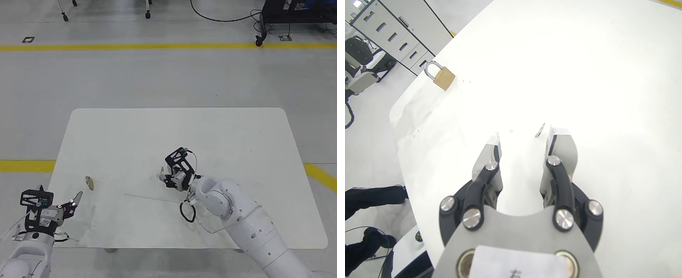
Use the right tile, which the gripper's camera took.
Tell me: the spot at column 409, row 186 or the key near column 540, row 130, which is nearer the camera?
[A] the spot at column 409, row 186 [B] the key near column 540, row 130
[B] the key near column 540, row 130
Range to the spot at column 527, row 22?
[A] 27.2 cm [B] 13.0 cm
[A] 27.2 cm
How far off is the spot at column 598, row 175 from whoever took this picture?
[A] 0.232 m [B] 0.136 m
[B] 0.136 m
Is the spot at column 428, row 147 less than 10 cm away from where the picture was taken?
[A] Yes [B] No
[B] No
